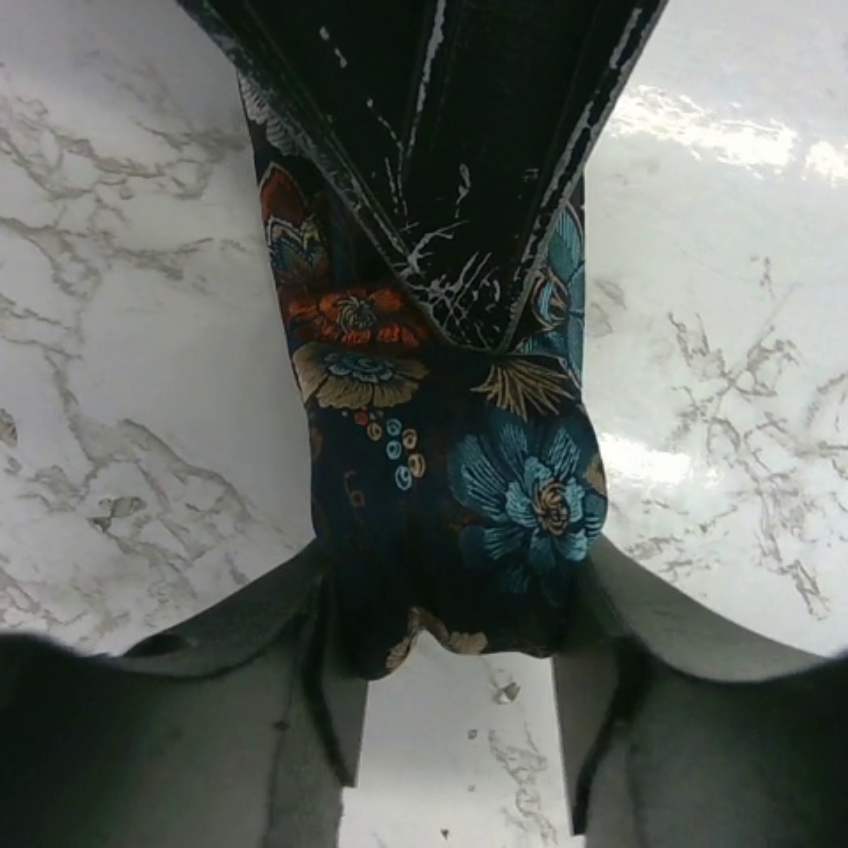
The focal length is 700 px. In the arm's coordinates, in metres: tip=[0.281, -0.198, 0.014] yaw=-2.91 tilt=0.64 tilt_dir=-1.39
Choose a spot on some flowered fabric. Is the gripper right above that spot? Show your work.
Flowered fabric: at (456, 490)
Going straight down, the gripper lands at: (461, 513)
Gap right in the picture ≈ -0.002 m
Gap up in the picture ≈ 0.019 m
Picture right, in the arm's axes = (cos(yaw), sin(yaw)) = (cos(-2.91), sin(-2.91)) = (-0.973, -0.230)
Picture up, in the arm's axes = (-sin(yaw), cos(yaw)) = (0.230, -0.973)
Move = gap right × picture right + gap up × picture up = -0.002 × (-0.973, -0.230) + 0.019 × (0.230, -0.973) = (0.006, -0.018) m
Target = tip + move = (0.281, -0.198) + (0.006, -0.018) = (0.287, -0.216) m
Distance to move = √(0.006² + (-0.018)²) = 0.019 m
Lined up (within 0.02 m)? 0.019 < 0.02, so yes
